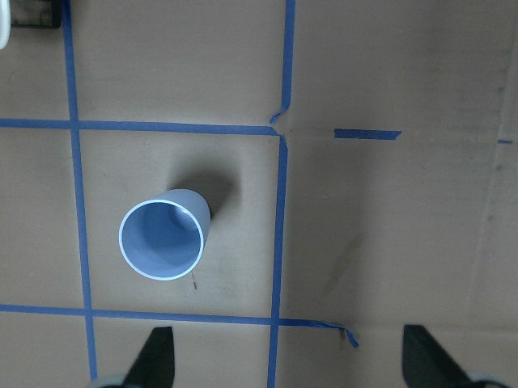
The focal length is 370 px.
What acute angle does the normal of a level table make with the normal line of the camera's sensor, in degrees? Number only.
14
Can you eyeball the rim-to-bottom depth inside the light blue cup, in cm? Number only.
9.9
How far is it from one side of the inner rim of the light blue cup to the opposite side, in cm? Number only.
7.4
